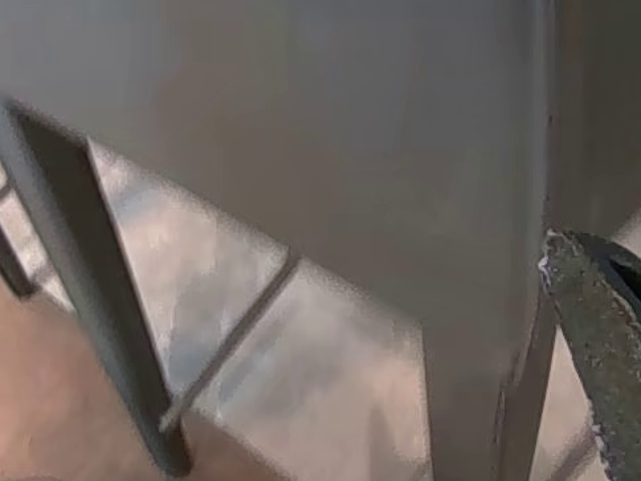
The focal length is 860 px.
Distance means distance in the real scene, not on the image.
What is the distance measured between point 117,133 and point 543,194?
209 mm

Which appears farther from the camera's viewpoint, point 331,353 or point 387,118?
point 331,353

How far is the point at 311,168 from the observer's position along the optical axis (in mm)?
301

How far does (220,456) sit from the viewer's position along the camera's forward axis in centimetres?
87.3

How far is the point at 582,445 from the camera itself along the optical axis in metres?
0.85

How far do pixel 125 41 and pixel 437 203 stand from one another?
0.448ft

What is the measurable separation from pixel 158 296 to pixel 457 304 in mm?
756

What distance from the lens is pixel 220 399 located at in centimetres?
91.8

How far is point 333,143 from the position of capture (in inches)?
11.12

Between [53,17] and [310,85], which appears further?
[53,17]

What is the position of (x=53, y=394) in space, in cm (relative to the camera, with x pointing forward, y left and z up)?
(94.5, 31.0, -17.8)

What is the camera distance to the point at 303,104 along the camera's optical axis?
10.86 inches

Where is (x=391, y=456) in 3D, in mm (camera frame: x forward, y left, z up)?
(855, -65, -213)

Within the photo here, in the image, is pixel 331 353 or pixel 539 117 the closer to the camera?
pixel 539 117

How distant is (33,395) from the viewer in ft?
3.10

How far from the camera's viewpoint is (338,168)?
0.29 m

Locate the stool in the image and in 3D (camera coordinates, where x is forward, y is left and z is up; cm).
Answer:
(239, 9), at (26.1, 2.6, 6.9)

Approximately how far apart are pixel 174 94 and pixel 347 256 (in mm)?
90
